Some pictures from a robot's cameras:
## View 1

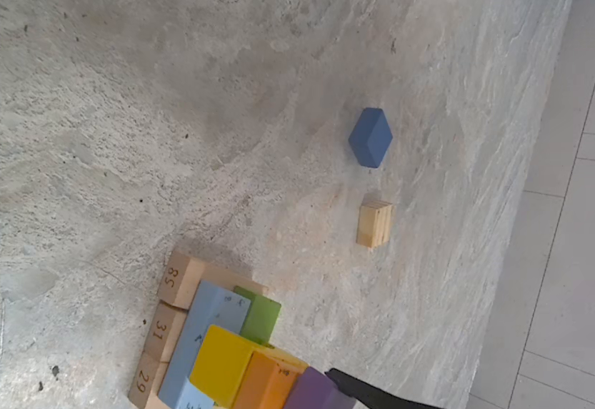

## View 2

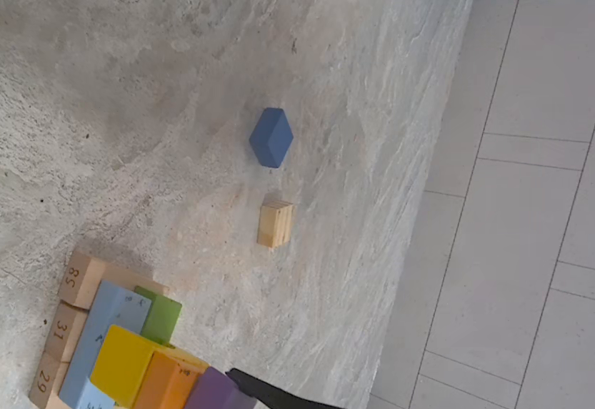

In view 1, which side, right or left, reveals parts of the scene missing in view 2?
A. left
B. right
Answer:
A. left
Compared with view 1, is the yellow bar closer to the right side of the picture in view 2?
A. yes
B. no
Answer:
B. no
